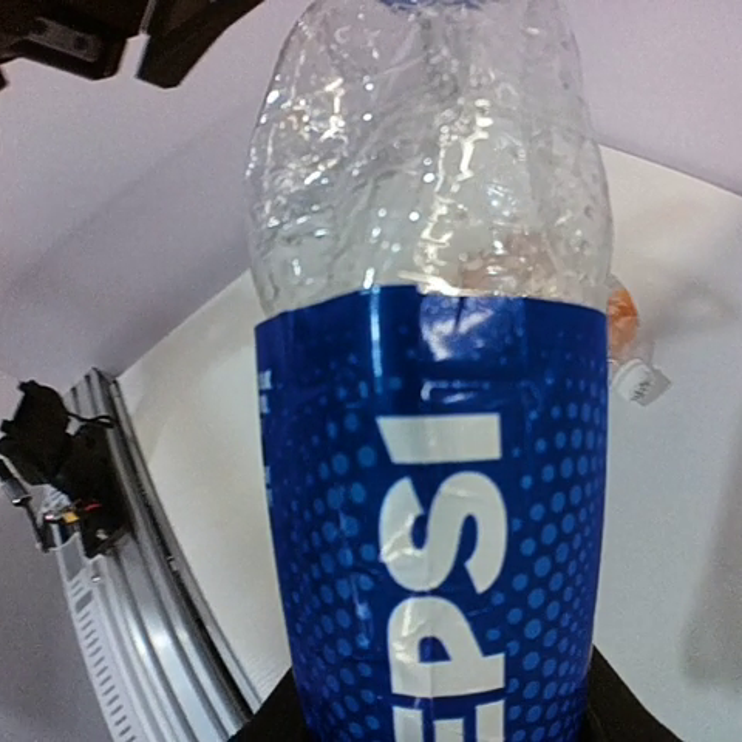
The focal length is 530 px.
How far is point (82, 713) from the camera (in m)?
0.340
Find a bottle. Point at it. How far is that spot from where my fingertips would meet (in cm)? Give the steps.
Where the fingertips would meet: pixel (447, 640), depth ~ 9.3 cm
Bottle: pixel (430, 212), depth ~ 5.8 cm
Ahead = object depth - fingertip depth = 5.8 - 9.3 = -3.5 cm
Right of the fingertips ~ -0.2 cm
Down from the fingertips ~ -7.0 cm
Distance = sqrt(ahead**2 + right**2 + down**2) = sqrt((-3.5)**2 + (-0.2)**2 + (-7.0)**2) = 7.8 cm
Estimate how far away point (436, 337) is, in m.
0.053
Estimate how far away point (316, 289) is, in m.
0.061
